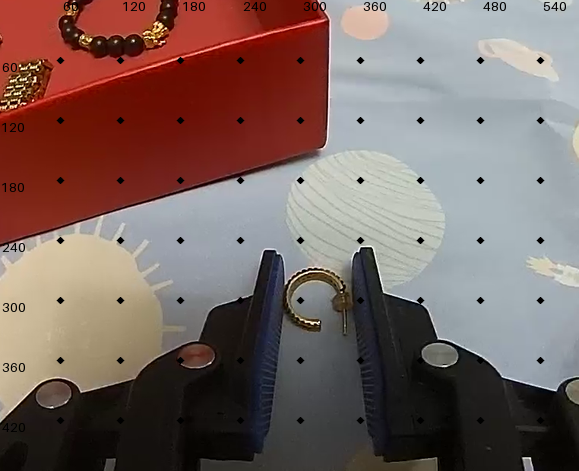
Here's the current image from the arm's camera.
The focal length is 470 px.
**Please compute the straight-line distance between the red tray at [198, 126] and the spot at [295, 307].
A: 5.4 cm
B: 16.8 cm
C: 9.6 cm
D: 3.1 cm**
A

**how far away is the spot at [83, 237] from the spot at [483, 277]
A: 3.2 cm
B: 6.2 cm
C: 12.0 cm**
C

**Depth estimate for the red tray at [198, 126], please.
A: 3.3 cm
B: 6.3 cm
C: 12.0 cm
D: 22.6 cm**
C

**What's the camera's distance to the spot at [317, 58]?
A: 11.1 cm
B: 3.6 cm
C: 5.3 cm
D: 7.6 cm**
A

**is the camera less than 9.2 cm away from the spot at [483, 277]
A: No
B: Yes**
A

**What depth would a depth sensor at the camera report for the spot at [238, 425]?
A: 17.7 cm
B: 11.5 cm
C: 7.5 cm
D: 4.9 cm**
C

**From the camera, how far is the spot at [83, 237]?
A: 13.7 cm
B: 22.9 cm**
A

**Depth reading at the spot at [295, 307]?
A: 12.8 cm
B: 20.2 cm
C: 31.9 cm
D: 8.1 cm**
A

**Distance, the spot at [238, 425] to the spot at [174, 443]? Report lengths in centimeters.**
1.3 cm

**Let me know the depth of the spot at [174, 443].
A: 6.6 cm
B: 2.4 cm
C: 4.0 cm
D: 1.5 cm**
A

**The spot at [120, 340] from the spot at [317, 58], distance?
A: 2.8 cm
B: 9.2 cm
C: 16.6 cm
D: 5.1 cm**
B

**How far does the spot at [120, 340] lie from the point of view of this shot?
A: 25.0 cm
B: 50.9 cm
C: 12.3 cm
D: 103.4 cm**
C

